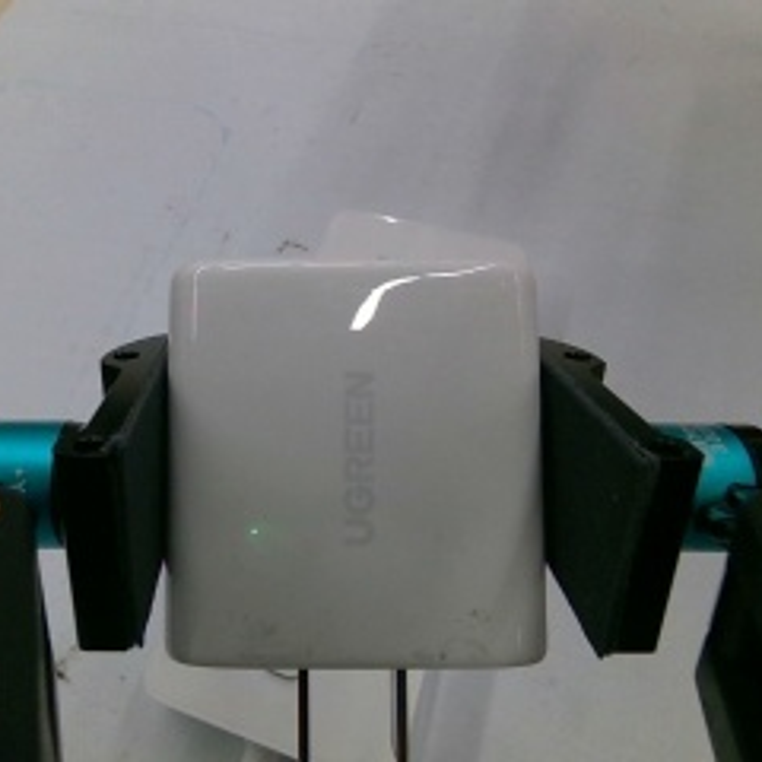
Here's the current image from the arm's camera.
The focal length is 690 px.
The white charger block has a width of 51 mm.
The z-distance from the camera to the white charger block is 94 mm.
